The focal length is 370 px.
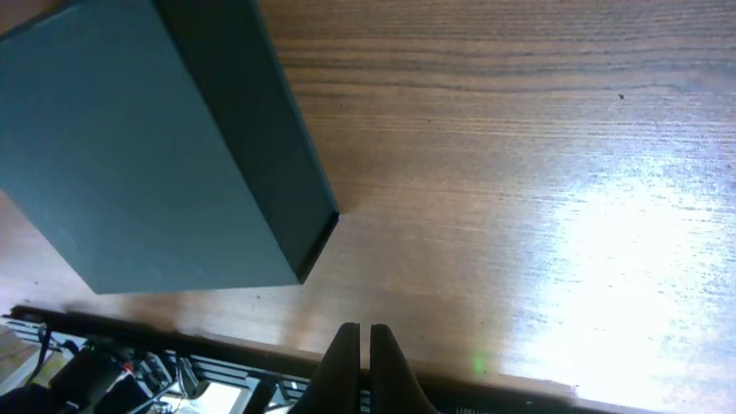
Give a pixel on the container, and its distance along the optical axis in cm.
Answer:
[127,161], 21.7 cm

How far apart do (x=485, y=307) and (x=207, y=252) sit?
0.749ft

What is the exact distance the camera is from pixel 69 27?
179 mm

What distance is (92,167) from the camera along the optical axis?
0.750 feet

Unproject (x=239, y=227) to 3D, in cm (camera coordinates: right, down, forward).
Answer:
(-7.4, 1.3, 22.2)

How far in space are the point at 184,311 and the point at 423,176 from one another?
35.6cm

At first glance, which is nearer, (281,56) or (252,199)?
(252,199)

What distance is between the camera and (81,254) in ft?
0.937

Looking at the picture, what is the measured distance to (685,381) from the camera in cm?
30.8

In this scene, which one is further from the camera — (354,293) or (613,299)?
(354,293)

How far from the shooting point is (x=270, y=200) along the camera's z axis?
0.723ft

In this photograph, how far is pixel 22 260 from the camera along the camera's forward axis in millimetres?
492

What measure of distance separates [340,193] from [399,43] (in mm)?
120

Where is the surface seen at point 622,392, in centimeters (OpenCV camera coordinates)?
(23.4, 17.0, 33.4)

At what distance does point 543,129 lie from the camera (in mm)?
227

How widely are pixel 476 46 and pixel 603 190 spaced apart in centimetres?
12.3

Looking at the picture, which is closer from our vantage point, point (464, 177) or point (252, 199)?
point (252, 199)

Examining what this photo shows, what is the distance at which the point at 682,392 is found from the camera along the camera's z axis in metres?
0.316
